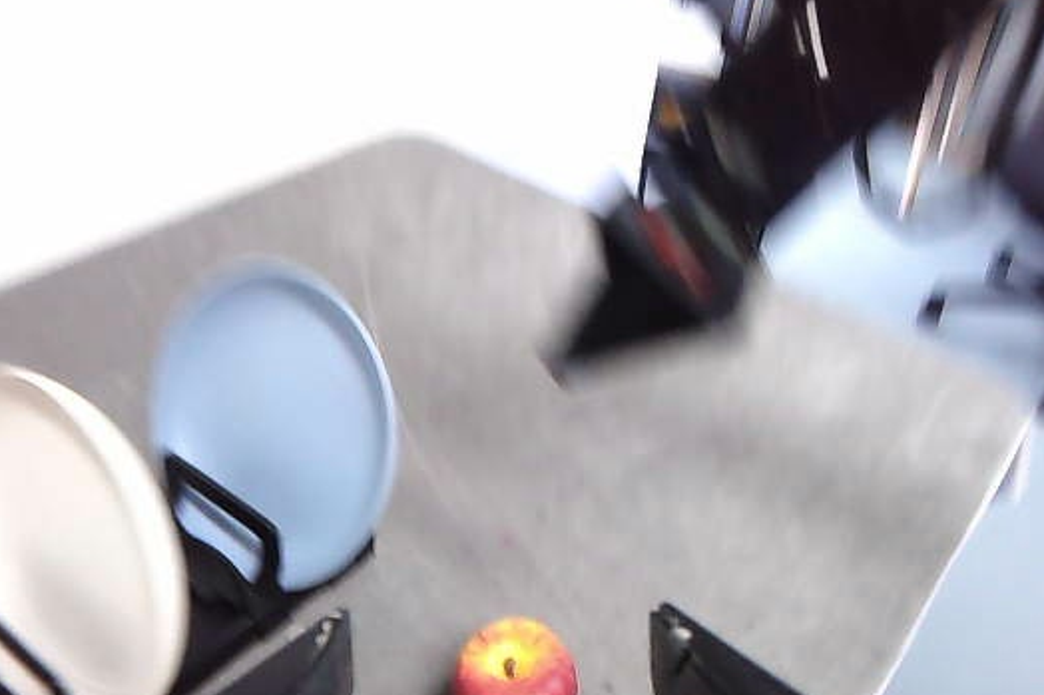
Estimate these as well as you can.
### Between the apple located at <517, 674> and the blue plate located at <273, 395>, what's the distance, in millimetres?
238

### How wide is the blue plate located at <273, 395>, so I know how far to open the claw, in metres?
0.19

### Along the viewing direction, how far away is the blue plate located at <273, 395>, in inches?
23

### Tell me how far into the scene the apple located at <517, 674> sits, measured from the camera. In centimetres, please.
52

